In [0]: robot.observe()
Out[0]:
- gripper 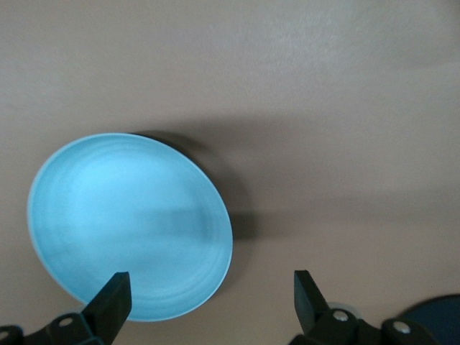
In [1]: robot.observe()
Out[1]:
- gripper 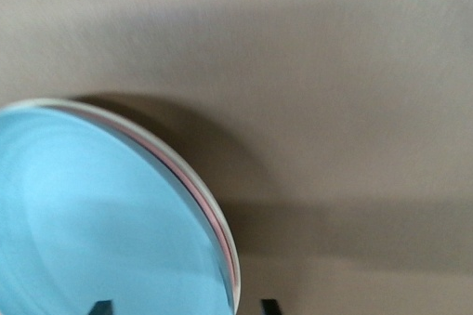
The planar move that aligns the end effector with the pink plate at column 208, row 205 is 1.0 centimeters to the right and 4.6 centimeters up.
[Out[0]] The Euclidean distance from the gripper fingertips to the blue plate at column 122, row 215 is 16.6 centimeters.
